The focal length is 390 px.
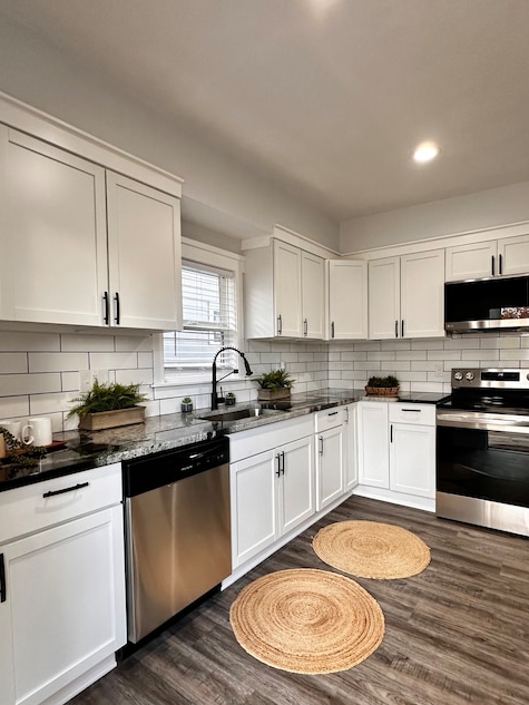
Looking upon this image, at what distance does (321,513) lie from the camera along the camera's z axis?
320 centimetres

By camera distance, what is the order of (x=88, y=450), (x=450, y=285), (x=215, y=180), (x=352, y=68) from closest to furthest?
(x=88, y=450)
(x=352, y=68)
(x=215, y=180)
(x=450, y=285)

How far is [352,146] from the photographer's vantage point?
9.05 feet

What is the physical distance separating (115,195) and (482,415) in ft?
9.60

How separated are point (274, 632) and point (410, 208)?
12.1ft

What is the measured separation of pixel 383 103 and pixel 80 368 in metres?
2.26

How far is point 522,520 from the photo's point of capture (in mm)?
2849

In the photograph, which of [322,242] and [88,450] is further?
[322,242]

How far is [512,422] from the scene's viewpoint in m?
2.86

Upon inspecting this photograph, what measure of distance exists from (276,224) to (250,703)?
3.03 meters

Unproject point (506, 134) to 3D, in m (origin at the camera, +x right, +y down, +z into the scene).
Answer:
(1.58, -1.42, 2.60)

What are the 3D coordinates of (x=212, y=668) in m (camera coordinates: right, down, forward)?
(-0.23, 1.41, 1.68)

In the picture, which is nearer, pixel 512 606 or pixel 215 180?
pixel 512 606

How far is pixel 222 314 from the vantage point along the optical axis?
10.8 ft

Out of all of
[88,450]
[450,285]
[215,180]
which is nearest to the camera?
[88,450]

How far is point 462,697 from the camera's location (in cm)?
150

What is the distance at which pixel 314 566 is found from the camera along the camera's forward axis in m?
2.47

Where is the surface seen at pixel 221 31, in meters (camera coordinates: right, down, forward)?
(-0.19, -1.40, 1.79)

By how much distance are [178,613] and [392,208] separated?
12.5 feet

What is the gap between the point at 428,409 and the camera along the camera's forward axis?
3287 millimetres

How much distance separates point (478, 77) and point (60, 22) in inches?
78.4

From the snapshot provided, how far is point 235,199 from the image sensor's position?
9.45 feet

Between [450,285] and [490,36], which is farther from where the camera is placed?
[450,285]
